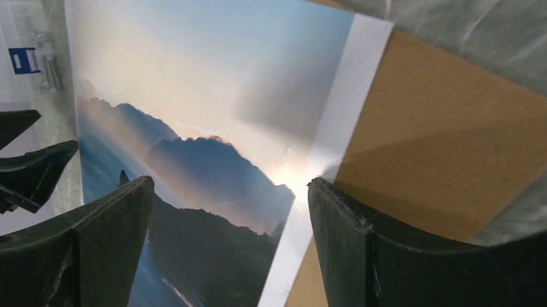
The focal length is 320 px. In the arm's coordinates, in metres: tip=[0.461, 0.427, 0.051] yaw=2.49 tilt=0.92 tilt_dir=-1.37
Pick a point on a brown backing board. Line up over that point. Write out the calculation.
Brown backing board: pixel (447, 155)
Where the gripper would land: (277, 164)
Gap right in the image ≈ 0.077 m
Gap up in the image ≈ 0.024 m
Image right, in the arm's axes = (cos(yaw), sin(yaw)) = (cos(2.49), sin(2.49)) = (-0.795, 0.606)
Image up, in the arm's axes = (-sin(yaw), cos(yaw)) = (-0.606, -0.795)
Move = gap right × image right + gap up × image up = 0.077 × (-0.795, 0.606) + 0.024 × (-0.606, -0.795) = (-0.076, 0.028) m
New position = tip + move = (0.461, 0.427) + (-0.076, 0.028) = (0.385, 0.455) m
Length of the move = √((-0.076)² + 0.028²) = 0.081 m
Already lined up (within 0.02 m)? 0.081 ≥ 0.02, so no
